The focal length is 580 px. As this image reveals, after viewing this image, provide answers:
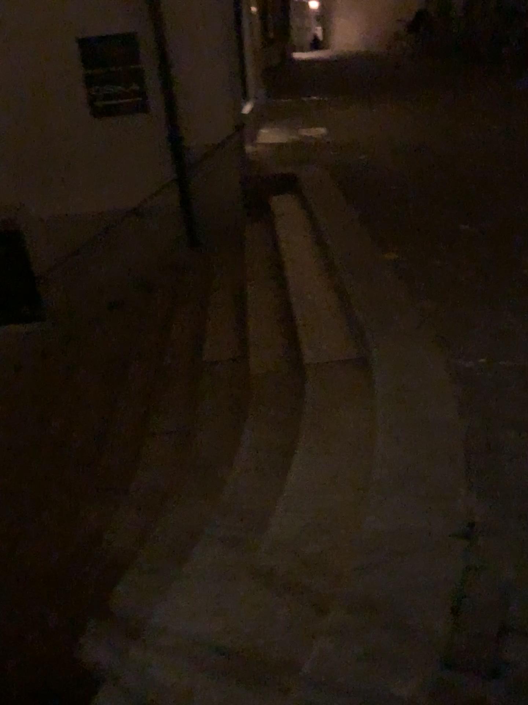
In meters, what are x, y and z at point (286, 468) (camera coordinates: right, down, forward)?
(0.10, 0.54, 2.54)

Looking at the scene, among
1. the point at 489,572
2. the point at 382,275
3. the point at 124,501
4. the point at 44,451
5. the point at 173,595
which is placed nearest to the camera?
the point at 489,572

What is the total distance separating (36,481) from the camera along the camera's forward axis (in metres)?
4.09

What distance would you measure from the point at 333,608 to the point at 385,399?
0.98 metres

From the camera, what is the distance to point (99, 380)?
4.82 m

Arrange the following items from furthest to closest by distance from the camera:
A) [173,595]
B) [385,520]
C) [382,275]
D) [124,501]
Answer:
1. [382,275]
2. [124,501]
3. [173,595]
4. [385,520]

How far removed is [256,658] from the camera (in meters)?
1.63

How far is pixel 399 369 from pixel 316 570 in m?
1.03

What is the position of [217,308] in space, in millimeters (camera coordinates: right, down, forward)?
(-365, -291, 4660)

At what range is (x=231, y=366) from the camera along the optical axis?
3.70m

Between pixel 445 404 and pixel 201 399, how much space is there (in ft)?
5.66

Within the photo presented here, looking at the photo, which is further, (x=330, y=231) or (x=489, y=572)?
(x=330, y=231)

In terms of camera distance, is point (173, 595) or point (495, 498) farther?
point (173, 595)

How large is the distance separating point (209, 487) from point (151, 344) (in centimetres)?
227

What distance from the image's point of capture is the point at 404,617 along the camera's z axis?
1.49 metres

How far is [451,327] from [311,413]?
2.64ft

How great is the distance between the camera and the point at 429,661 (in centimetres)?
138

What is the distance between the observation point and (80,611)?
245 cm

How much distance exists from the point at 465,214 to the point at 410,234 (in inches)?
24.3

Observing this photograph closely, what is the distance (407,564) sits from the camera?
1638 mm

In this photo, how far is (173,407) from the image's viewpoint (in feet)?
12.4

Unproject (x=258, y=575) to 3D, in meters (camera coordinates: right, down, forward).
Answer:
(-0.01, 0.74, 1.88)

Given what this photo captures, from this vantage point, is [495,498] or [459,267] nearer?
[495,498]
